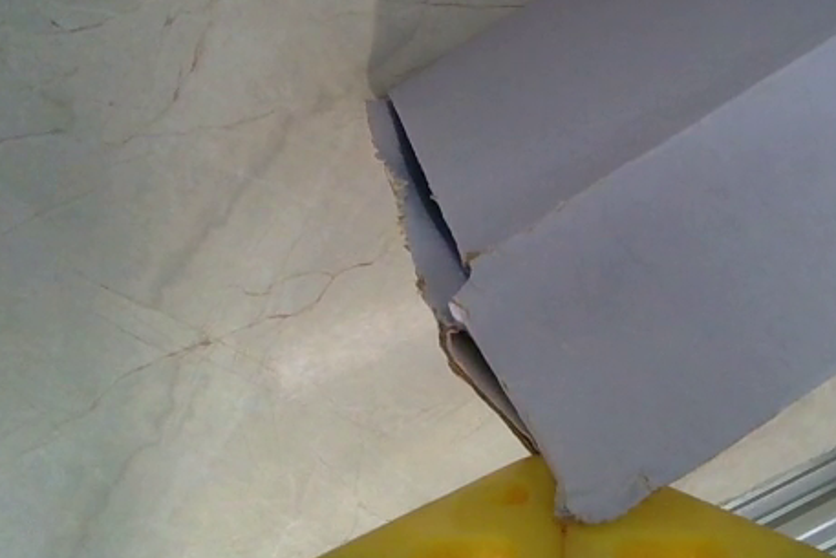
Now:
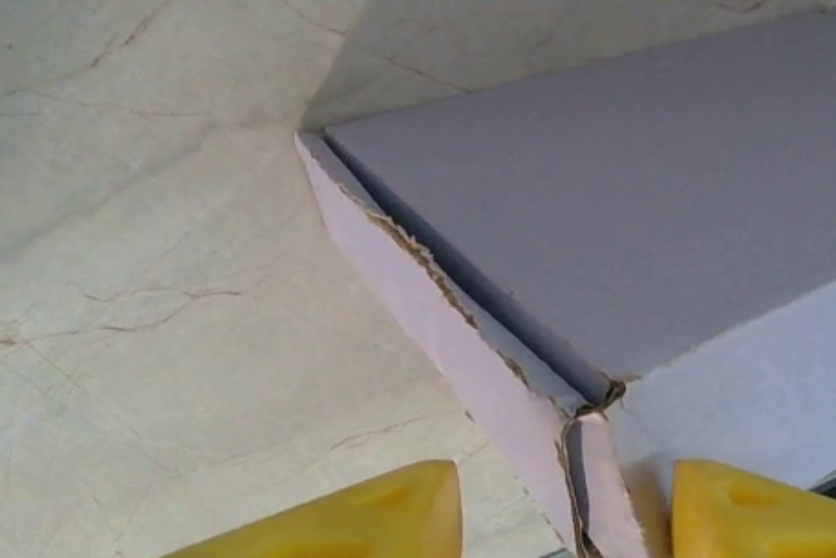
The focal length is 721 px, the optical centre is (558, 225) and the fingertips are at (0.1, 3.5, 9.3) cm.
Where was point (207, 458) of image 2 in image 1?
[401, 415]
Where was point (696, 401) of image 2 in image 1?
[586, 265]
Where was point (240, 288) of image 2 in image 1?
[370, 258]
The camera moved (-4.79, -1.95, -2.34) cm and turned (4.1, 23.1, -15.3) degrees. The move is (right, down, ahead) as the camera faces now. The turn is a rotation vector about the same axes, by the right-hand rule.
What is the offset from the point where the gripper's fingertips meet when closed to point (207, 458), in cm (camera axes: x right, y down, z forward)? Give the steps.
In image 1: (401, 415)
Lens distortion: small
Corrected for the turn = (401, 415) rotated by (-4.1, -23.1, 15.3) degrees = (-28, 414)
Disparity in x = -28 - 207 = -235 px
Pixels from centre = -28 - 558 = -586 px
Depth = (focal length * move right - pixels from centre * move ahead) / disparity = (721 * (-4.79) - (-586) * (-2.34)) / (-235) = (-3453.59 - 1371.24) / (-235) = -4824.83 / (-235) = 20.5 cm
Right of the camera = (x - centre x) * depth / focal length = (207 - 558) * 20.5 / 721 = -10.0 cm
Down from the camera = (y - centre y) * depth / focal length = (458 - 225) * 20.5 / 721 = 6.6 cm
Offset = (right, down, depth) - fingertips = (-10.0, 6.6, 20.5) - (0.1, 3.5, 9.3) = (-10.1, 3.1, 11.2) cm
Would closing now pinch that exact spot? no
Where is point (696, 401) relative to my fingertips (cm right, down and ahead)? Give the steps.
In image 1: (586, 265)
Lens distortion: small
Corrected for the turn = (586, 265) rotated by (-4.1, -23.1, 15.3) degrees = (265, 287)
Disparity in x = 265 - 696 = -431 px
Pixels from centre = 265 - 558 = -293 px
Depth = (focal length * move right - pixels from centre * move ahead) / disparity = (721 * (-4.79) - (-293) * (-2.34)) / (-431) = (-3453.59 - 685.62) / (-431) = -4139.21 / (-431) = 9.6 cm
Right of the camera = (x - centre x) * depth / focal length = (696 - 558) * 9.6 / 721 = 1.8 cm
Down from the camera = (y - centre y) * depth / focal length = (401 - 225) * 9.6 / 721 = 2.3 cm
Offset = (right, down, depth) - fingertips = (1.8, 2.3, 9.6) - (0.1, 3.5, 9.3) = (1.7, -1.2, 0.3) cm
Would closing now pinch that exact spot? maybe
